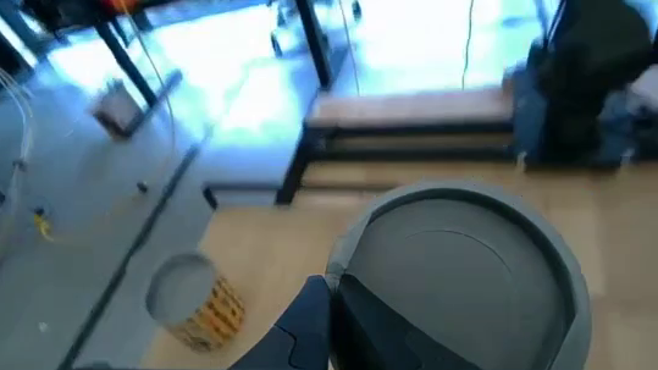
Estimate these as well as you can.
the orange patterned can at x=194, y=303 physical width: 5.6 centimeters
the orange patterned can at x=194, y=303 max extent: 8.2 centimeters
